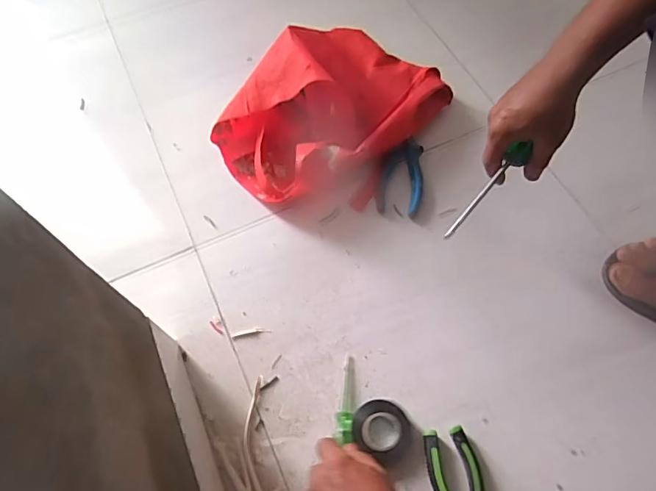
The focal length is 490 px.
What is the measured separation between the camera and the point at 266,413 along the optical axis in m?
0.564

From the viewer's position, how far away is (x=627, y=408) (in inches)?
22.05

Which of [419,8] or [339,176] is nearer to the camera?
[339,176]

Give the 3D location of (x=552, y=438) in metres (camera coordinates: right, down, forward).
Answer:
(0.251, 0.216, 0.549)

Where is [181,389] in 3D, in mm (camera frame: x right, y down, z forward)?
(-172, 169, 577)

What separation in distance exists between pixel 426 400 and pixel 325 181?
30.5 centimetres

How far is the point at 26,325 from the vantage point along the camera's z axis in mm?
256

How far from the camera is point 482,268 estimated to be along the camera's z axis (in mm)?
651

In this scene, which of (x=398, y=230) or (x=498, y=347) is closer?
(x=498, y=347)

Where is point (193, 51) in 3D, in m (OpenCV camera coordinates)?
(-0.233, -0.337, 0.852)

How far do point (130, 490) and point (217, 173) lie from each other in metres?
0.502

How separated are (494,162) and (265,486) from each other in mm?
433

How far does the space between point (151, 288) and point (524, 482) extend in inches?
19.41

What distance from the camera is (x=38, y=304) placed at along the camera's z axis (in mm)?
281

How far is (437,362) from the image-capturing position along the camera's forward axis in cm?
58.9

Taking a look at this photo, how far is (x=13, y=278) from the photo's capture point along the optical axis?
26.6 centimetres

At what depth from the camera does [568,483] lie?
1.726 feet

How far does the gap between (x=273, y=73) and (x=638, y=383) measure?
60.7cm

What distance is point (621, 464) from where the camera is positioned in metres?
0.531

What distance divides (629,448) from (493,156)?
354 millimetres

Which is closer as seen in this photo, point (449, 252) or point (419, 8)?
point (449, 252)

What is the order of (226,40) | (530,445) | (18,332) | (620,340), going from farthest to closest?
(226,40) > (620,340) > (530,445) > (18,332)

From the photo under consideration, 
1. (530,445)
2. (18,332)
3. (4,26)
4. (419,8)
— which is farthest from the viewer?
(4,26)
